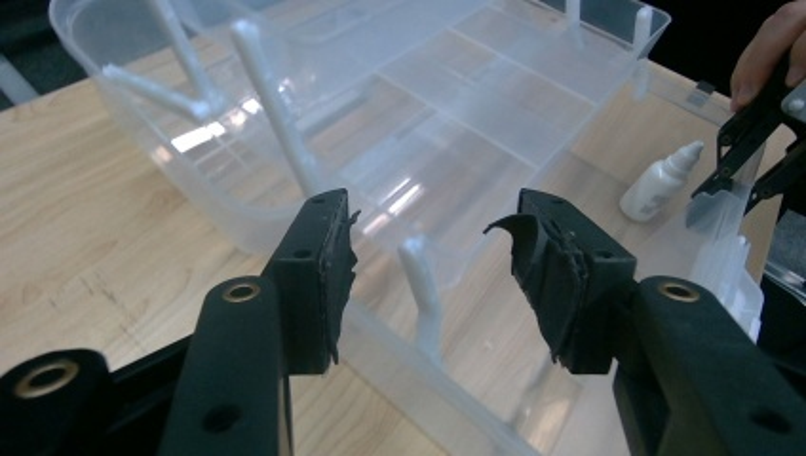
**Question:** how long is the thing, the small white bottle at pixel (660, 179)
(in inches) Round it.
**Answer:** That's around 3 in.

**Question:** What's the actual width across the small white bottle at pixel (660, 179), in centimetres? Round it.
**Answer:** It's about 3 cm across.

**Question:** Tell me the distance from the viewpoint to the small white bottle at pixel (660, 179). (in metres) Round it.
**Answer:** The depth is 0.34 m.

